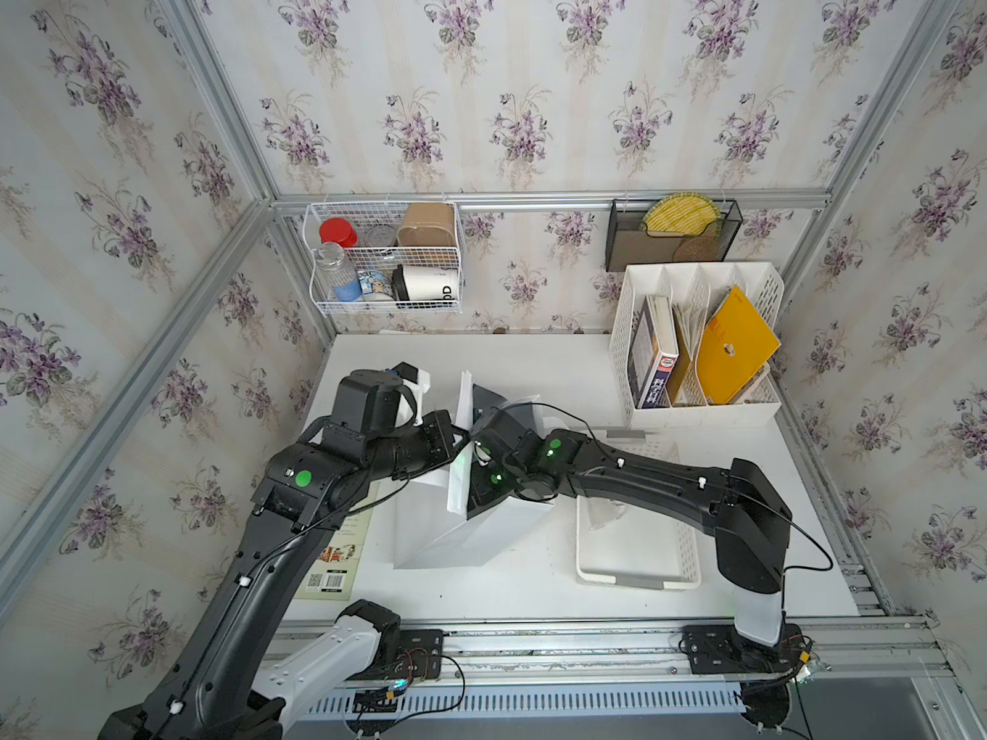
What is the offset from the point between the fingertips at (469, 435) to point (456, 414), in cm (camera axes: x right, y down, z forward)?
-1.9, -3.1, 0.3
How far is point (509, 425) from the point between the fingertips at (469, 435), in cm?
7.7
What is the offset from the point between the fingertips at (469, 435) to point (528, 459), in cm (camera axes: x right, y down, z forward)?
8.8, 2.8, -4.2
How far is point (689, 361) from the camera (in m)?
0.859
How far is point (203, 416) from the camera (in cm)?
80.1
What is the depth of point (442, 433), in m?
0.557
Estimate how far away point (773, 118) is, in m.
0.869
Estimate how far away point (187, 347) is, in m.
0.704
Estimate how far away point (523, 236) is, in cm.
106.3
